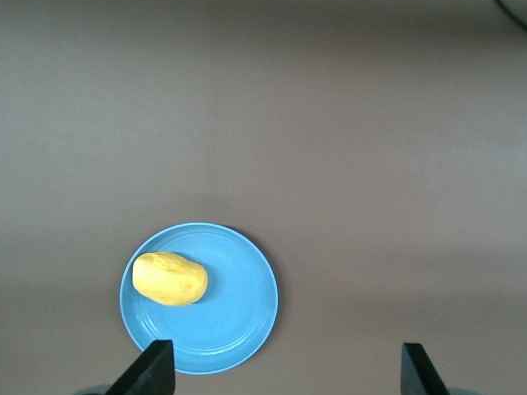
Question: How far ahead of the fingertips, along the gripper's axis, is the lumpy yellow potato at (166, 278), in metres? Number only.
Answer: 0.289

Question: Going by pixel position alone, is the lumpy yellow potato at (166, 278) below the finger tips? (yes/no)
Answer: no

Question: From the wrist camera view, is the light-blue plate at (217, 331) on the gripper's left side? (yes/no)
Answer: yes

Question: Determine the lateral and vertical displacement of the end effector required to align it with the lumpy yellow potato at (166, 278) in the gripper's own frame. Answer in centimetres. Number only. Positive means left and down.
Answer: (16.4, 5.4)

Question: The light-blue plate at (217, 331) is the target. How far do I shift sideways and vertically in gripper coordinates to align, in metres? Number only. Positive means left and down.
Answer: (0.117, 0.139)

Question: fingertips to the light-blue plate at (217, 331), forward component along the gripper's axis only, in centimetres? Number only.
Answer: 33.2

